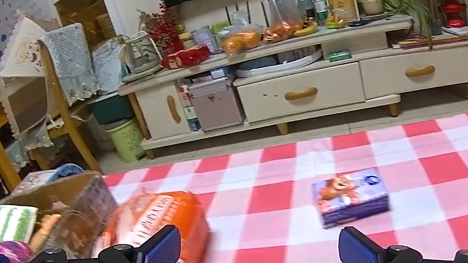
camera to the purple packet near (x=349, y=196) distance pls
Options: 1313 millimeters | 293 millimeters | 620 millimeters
293 millimeters
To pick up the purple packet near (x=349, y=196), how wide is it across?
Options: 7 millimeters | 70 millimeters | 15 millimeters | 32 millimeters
70 millimeters
